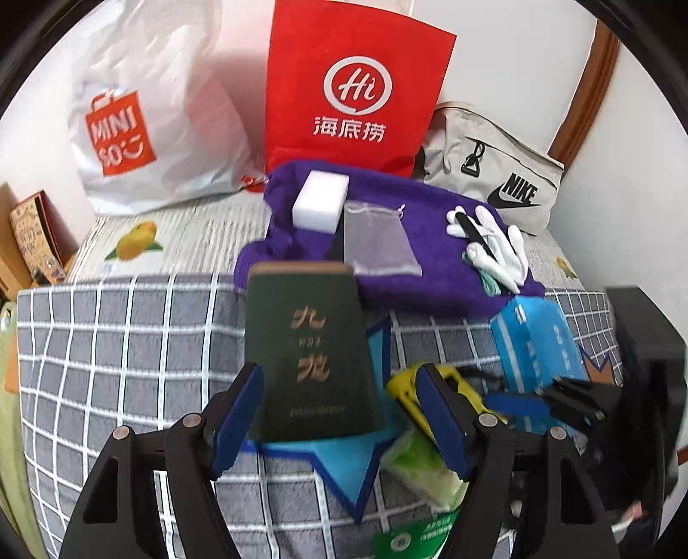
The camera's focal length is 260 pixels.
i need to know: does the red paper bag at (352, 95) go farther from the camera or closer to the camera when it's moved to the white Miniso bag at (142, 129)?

Closer.

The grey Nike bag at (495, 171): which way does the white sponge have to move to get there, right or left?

Right.

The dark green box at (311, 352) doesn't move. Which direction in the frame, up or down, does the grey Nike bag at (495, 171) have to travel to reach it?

Down.

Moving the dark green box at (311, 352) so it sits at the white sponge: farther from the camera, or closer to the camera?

Farther.

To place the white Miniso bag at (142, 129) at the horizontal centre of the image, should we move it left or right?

Right.

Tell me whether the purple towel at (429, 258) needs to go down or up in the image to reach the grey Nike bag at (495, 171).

Up.

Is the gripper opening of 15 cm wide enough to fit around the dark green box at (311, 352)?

Yes.

